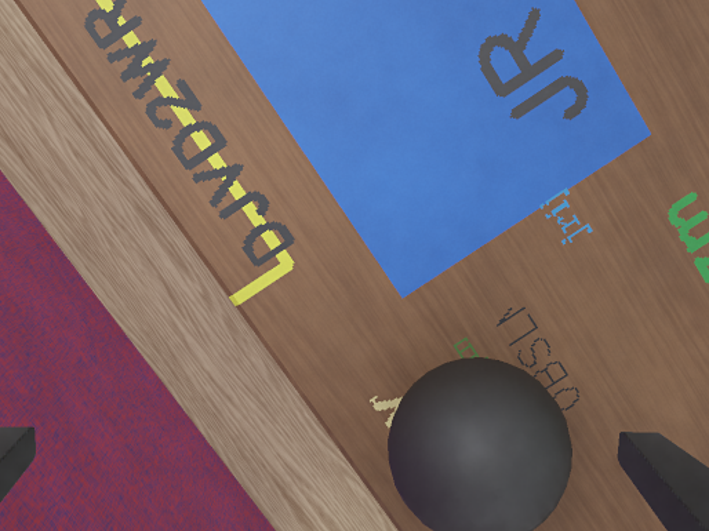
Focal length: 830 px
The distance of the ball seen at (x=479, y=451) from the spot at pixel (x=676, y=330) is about 3.9 inches.
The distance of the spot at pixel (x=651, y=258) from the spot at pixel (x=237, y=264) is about 5.5 inches.
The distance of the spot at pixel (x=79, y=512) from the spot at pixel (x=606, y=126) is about 21.6 inches.
